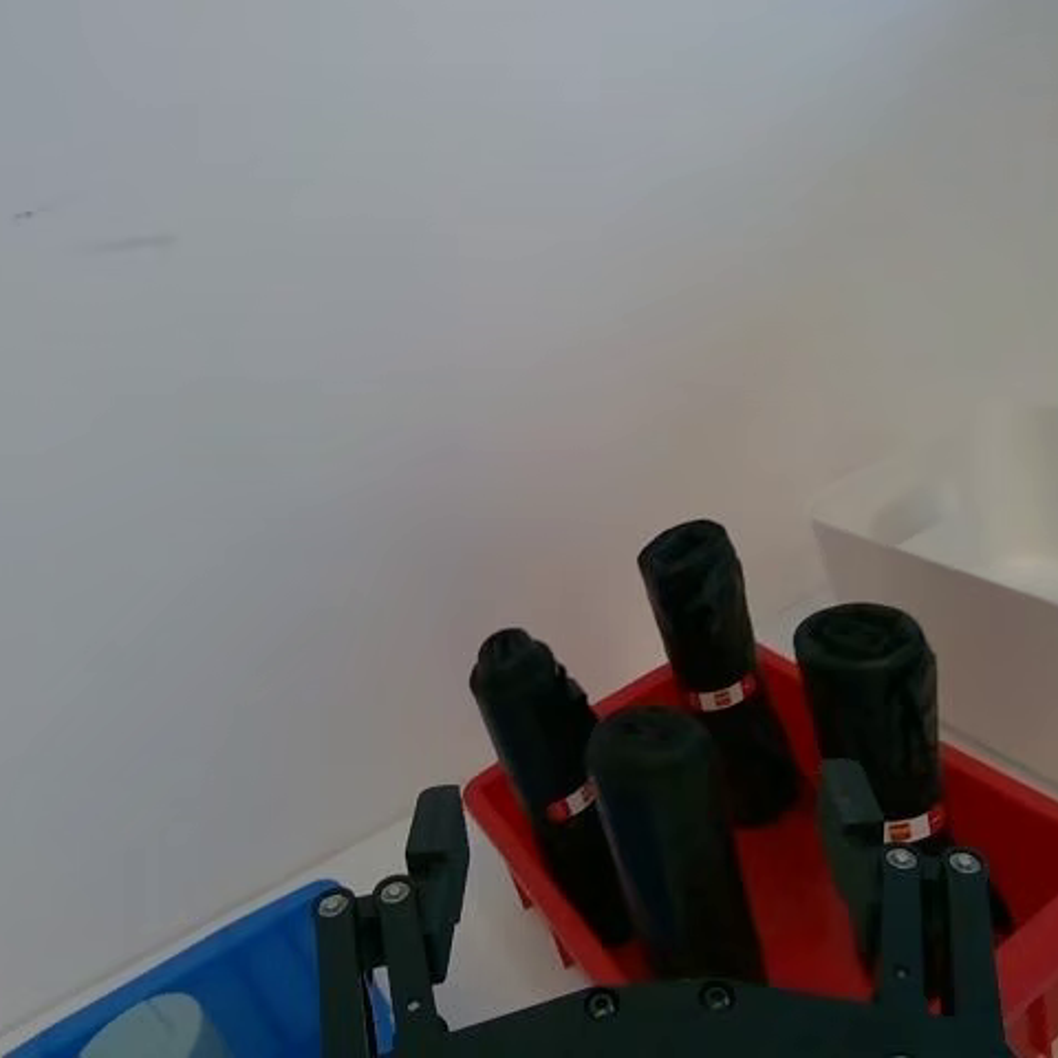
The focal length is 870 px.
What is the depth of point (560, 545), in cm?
54.3
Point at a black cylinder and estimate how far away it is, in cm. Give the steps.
Location: (653, 761)
Endpoints: (616, 862), (730, 837)
Apparent span = sqrt((730 - 616)^2 + (862 - 837)^2) = 117 px
Actual span: about 3.8 cm
Distance from the camera = focal length * actual span / apparent span = 870 * 3.8 / 117 = 28.3 cm
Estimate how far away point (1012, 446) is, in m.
0.573
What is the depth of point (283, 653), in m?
0.477
